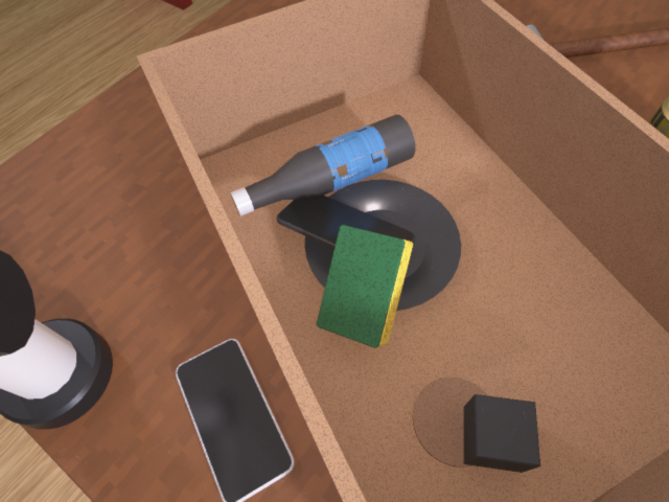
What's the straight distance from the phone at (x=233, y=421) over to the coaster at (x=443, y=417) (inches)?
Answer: 8.3 in
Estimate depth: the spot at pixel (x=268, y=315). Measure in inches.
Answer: 13.5 in
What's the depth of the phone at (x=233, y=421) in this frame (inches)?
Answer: 18.1 in
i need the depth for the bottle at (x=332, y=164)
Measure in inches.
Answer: 21.2 in
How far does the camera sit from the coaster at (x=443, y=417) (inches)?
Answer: 17.9 in
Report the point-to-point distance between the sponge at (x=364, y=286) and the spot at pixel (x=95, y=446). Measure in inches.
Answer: 12.4 in
